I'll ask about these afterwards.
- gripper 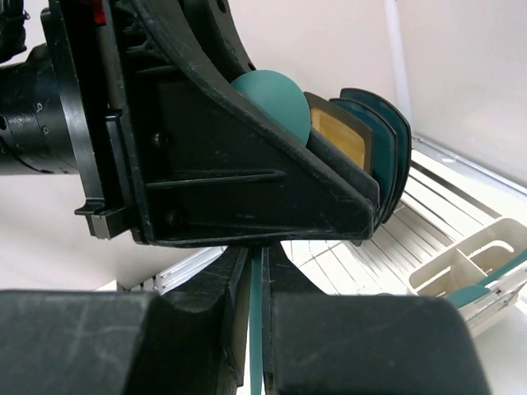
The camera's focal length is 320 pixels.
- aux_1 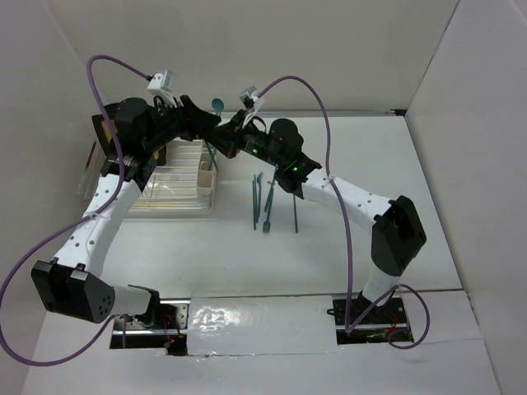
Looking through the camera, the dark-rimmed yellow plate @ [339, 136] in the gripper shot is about 0.460 m away.
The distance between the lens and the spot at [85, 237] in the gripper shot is 0.619 m.
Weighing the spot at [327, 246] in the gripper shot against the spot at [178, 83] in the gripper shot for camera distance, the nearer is the spot at [178, 83] in the gripper shot.
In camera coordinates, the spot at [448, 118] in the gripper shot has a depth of 0.648 m.
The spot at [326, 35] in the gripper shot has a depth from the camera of 0.604 m.
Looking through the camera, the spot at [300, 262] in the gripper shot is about 0.553 m away.
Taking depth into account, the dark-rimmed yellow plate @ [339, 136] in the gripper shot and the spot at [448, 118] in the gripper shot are 0.330 m apart.
